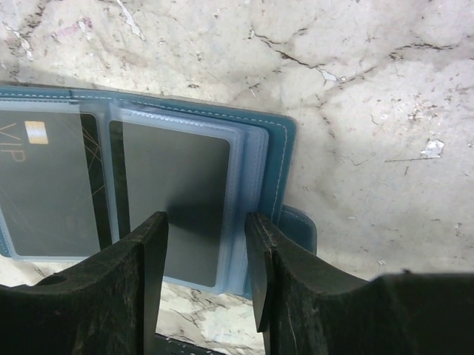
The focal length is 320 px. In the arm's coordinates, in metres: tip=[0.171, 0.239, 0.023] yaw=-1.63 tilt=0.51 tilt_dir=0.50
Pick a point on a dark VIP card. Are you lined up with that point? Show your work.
Dark VIP card: at (40, 147)
Where the gripper would land: (207, 219)
Gap right in the image ≈ -0.078 m
Gap up in the image ≈ 0.030 m
Image right, in the arm's axes = (cos(yaw), sin(yaw)) = (cos(-1.63), sin(-1.63)) = (-0.059, -0.998)
Image up, in the arm's axes = (-sin(yaw), cos(yaw)) = (0.998, -0.059)
Move = gap right × image right + gap up × image up = -0.078 × (-0.059, -0.998) + 0.030 × (0.998, -0.059) = (0.035, 0.076) m
New position = tip + move = (0.171, 0.239) + (0.035, 0.076) = (0.206, 0.315) m
Distance to move = √(0.035² + 0.076²) = 0.084 m
Lined up (within 0.02 m)? 0.084 ≥ 0.02, so no
